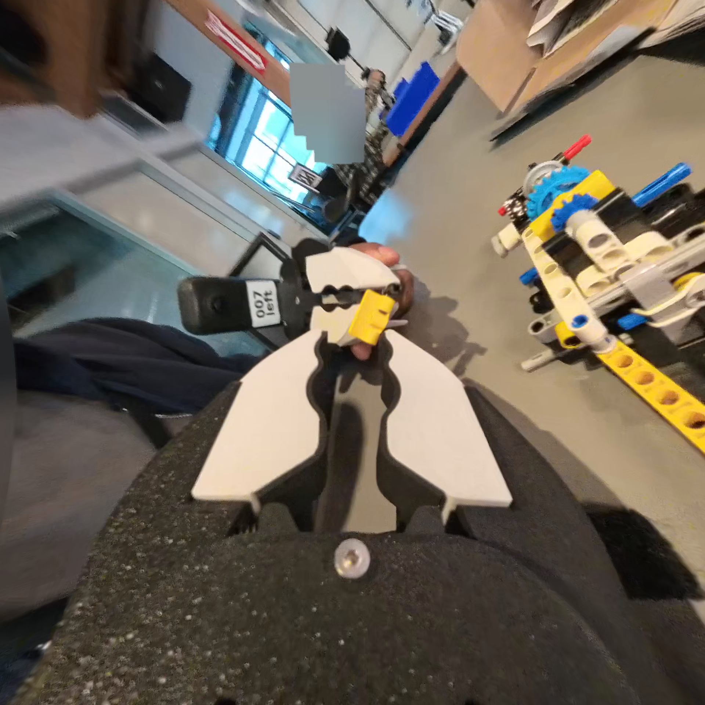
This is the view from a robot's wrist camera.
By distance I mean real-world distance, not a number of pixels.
spatial distance pixel <384, 378> to pixel <22, 201>:
114.3 inches
pixel <131, 476> z-depth:
8.8 inches
depth at pixel <662, 347>:
3.7 inches
pixel <193, 360> or pixel <41, 294> in front:
pixel <193, 360>
pixel <384, 378> depth value:
4.0 inches
depth at pixel <22, 201>:
73.6 inches
